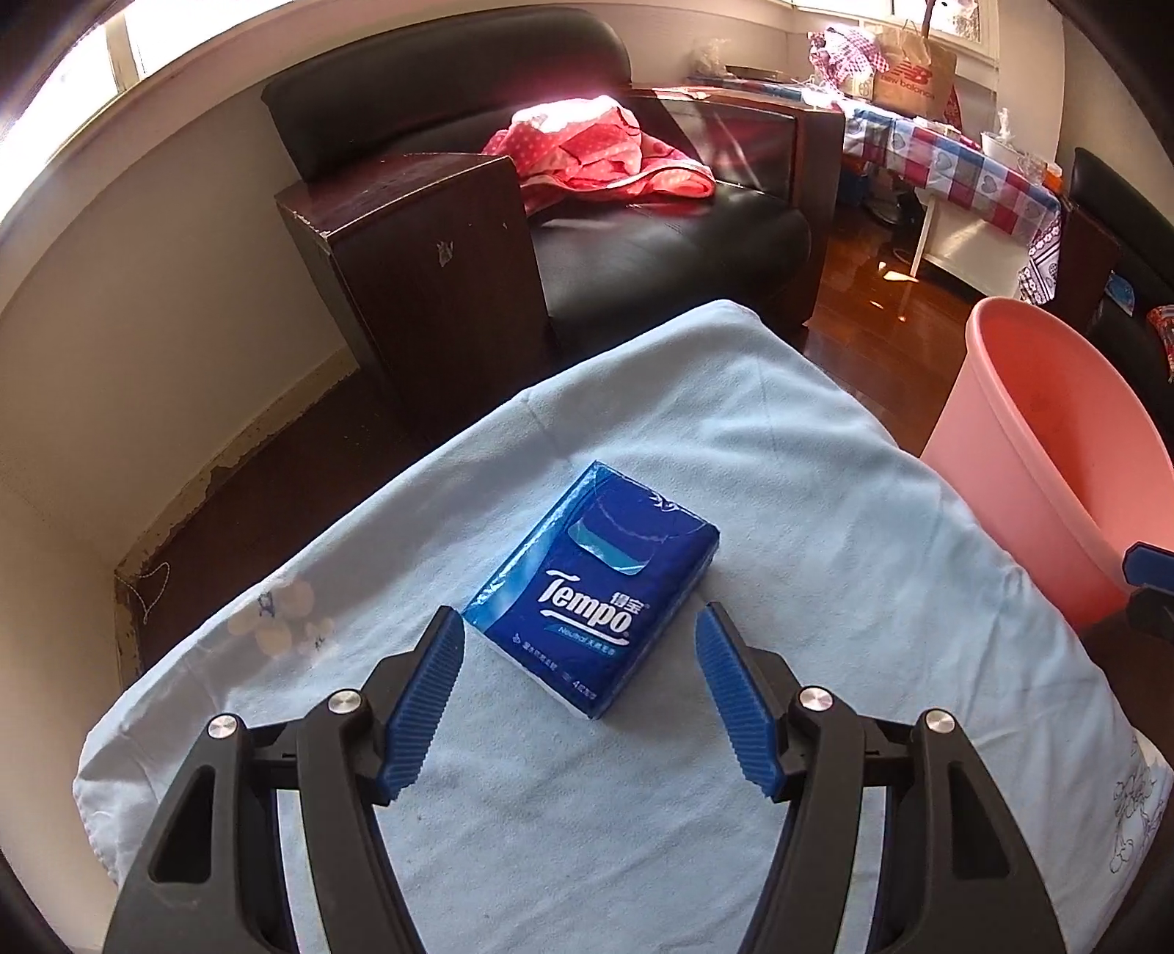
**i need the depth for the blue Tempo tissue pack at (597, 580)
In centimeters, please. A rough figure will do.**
14cm

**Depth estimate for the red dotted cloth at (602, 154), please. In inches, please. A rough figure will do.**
24in

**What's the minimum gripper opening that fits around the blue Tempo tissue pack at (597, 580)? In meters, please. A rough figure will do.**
0.07m

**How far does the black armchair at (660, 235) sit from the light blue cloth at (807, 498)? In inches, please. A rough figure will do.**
21in

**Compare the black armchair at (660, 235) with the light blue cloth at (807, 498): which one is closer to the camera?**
The light blue cloth

